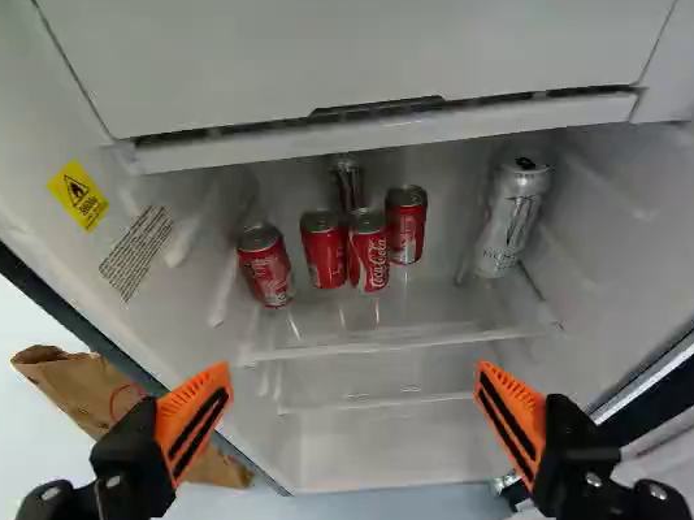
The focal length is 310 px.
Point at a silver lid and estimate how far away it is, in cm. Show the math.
Position in the image: (257, 237)
Edge pixels: (236, 244), (278, 231)
Size in the image = √((278 - 236)² + (244 - 231)²) = 44 px
Real size ≈ 5.2 cm
Depth = focal length × real size / size in the image = 310 × 5.2 / 44 = 36.6 cm
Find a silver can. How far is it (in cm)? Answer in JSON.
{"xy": [521, 178], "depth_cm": 32.9}
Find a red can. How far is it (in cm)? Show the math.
Position in the image: (321, 226)
Edge pixels: (323, 209), (323, 287)
Size in the image = 287 - 209 = 78 px
Real size ≈ 10.5 cm
Depth = focal length × real size / size in the image = 310 × 10.5 / 78 = 41.7 cm
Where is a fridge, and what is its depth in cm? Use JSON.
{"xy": [191, 105], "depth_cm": 18.0}
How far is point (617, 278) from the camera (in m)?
0.286
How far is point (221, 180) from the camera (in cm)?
37.1
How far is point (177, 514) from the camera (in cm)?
59.8
